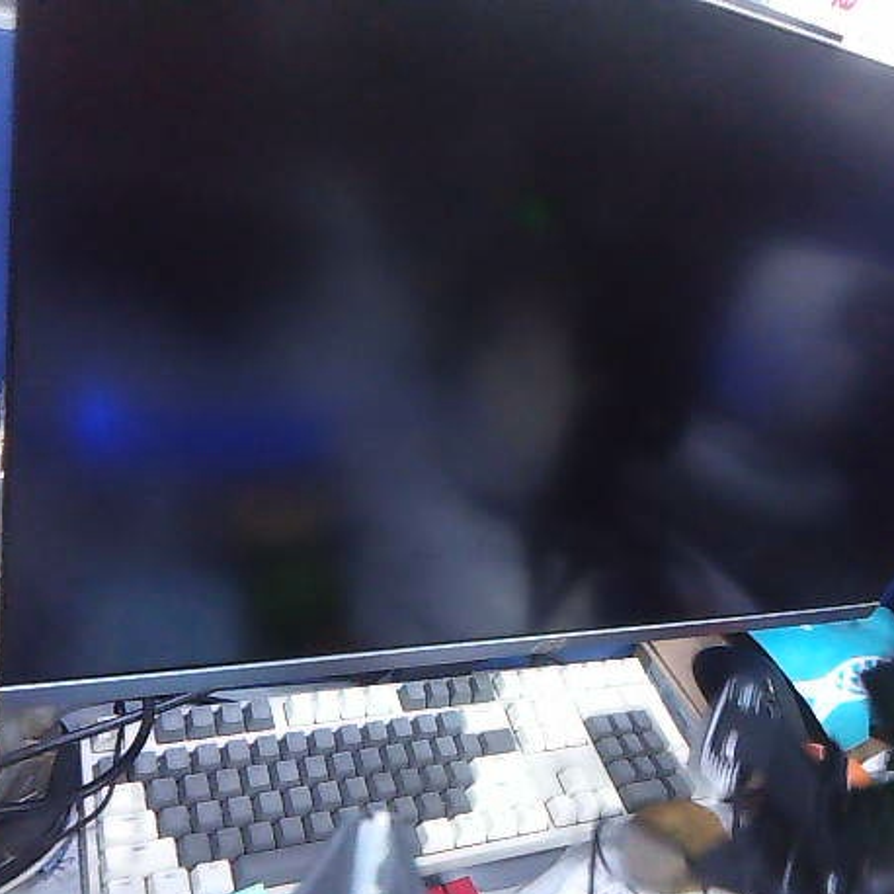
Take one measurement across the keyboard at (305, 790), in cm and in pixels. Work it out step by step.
True span ~ 44.0 cm
Edge pixels: (84, 830), (674, 724)
Apparent span = sqrt((674 - 84)**2 + (830 - 724)**2) = 599 px
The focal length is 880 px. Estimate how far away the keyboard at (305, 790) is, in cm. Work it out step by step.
Distance = focal length * true span / apparent span = 880 * 44.0 / 599 = 64.6 cm
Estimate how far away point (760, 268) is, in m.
0.432
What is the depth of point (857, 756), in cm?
76.7
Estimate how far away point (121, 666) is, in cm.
42.6
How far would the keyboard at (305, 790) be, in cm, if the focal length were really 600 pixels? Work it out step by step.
Distance = focal length * true span / apparent span = 600 * 44.0 / 599 = 44.1 cm
